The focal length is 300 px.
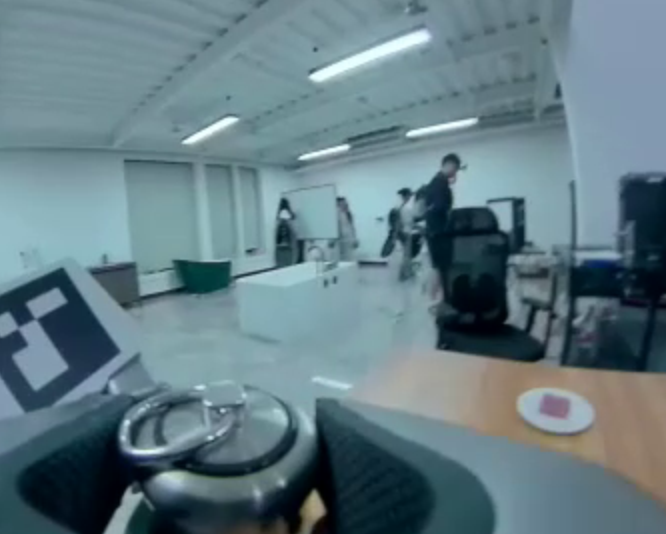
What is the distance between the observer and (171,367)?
237.4 centimetres

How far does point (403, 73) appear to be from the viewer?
3573 millimetres

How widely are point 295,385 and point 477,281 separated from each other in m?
1.479

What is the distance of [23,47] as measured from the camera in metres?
1.235

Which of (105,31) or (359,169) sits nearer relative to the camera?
(105,31)

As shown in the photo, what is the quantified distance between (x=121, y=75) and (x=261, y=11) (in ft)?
5.309

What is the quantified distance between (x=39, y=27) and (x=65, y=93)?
44.31 inches

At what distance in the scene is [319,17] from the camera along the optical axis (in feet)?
7.461

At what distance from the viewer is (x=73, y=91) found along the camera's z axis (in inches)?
83.01

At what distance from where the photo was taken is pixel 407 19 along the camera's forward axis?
8.225 feet

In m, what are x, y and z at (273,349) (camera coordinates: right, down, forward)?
(-0.565, 0.823, 2.949)

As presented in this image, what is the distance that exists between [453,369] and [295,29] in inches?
116.00

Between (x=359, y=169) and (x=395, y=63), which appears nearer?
(x=395, y=63)

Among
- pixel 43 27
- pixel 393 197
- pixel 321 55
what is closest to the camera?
pixel 43 27

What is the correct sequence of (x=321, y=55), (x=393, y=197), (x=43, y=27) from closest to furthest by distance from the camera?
(x=43, y=27) < (x=321, y=55) < (x=393, y=197)

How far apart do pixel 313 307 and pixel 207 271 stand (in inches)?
89.18

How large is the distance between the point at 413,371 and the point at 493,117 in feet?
17.884

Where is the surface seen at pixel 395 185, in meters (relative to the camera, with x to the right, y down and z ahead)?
(1.101, -1.384, 5.332)

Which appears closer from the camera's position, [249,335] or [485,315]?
[485,315]

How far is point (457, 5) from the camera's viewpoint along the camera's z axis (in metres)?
2.345

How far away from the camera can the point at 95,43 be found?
5.404ft

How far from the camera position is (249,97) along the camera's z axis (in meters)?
3.467

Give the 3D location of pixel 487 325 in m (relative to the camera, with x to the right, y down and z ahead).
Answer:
(0.980, 0.359, 1.956)
